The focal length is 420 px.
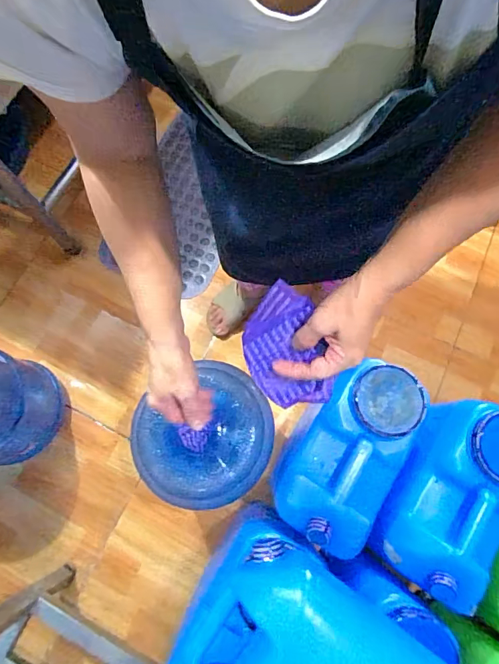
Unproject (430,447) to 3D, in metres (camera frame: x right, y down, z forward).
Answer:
(0.322, 0.202, 0.765)

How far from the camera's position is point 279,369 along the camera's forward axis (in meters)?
0.448

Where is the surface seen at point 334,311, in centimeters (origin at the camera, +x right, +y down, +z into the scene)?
(8.1, -2.1, 39.7)

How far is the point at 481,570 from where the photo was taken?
0.675m

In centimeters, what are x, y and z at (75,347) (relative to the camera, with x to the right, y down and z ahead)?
(-48.3, 3.9, 117.4)

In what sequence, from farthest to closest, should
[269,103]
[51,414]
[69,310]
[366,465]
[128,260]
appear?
[69,310] → [51,414] → [366,465] → [128,260] → [269,103]

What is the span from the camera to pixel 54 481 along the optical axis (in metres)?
1.110

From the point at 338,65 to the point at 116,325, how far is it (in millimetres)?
1124

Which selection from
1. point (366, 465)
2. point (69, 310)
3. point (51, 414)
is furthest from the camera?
point (69, 310)

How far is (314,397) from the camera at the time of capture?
456 mm

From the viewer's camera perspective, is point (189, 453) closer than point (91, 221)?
Yes

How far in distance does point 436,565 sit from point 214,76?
72.2 centimetres

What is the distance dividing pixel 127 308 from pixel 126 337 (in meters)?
0.086

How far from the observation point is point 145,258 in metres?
0.433

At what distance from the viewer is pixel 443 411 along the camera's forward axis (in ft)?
2.557

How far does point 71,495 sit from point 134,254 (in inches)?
35.72

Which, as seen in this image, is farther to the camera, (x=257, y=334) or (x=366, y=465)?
(x=366, y=465)

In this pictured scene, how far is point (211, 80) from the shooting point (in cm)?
25.0

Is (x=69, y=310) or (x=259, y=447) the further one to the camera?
(x=69, y=310)

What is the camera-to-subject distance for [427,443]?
77.2 cm

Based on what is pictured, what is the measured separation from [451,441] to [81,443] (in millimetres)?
852

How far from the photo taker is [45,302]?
121.6cm

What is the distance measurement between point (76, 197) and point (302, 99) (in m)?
1.150
